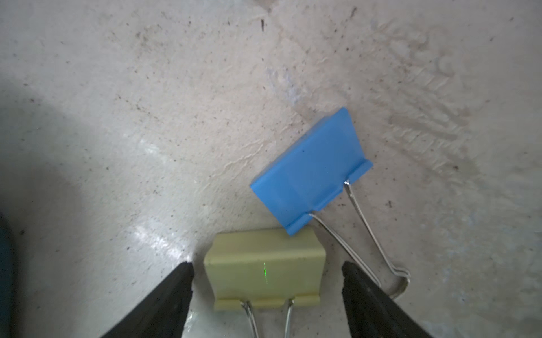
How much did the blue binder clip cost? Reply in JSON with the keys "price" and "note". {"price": null, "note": "The price can't be told from the photo."}
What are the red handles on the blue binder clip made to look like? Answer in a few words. They're silver wire loops, not red.
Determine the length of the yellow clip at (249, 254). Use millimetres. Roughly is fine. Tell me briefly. Taking its longest dimension, the yellow clip at (249, 254) measures about 52 millimetres.
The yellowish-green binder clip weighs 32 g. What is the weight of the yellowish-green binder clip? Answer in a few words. 32 g
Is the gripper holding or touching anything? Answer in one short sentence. The gripper's fingers are on either side of the yellowish-green binder clip, but it isn't clear that they are touching it.
